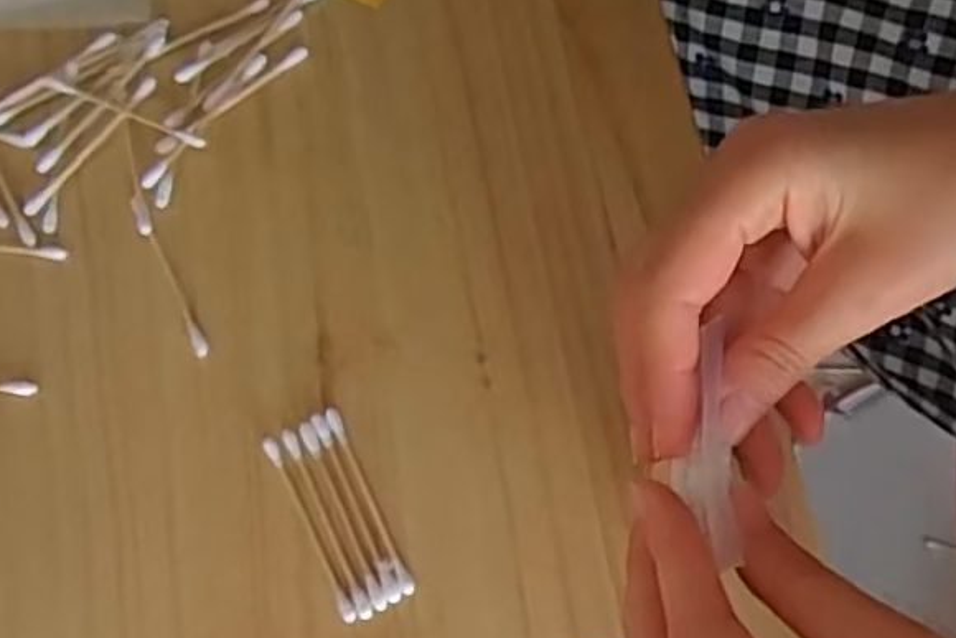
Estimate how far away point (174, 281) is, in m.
0.36
